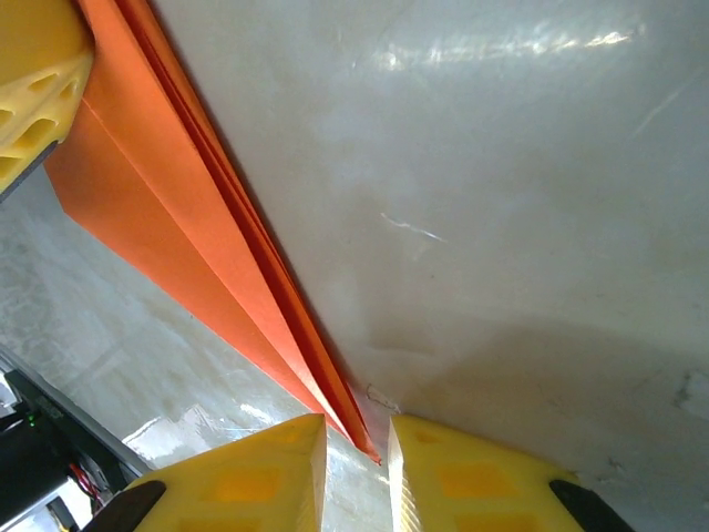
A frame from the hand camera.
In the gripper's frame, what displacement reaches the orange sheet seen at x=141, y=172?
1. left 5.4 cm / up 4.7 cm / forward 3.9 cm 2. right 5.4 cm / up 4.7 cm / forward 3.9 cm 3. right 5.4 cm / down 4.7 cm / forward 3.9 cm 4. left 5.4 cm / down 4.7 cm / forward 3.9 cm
1

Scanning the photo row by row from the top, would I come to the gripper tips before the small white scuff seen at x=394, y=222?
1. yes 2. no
2

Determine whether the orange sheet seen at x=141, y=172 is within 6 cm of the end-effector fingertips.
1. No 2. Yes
1

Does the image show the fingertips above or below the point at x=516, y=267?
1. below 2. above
1

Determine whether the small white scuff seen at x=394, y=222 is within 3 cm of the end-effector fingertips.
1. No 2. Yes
1

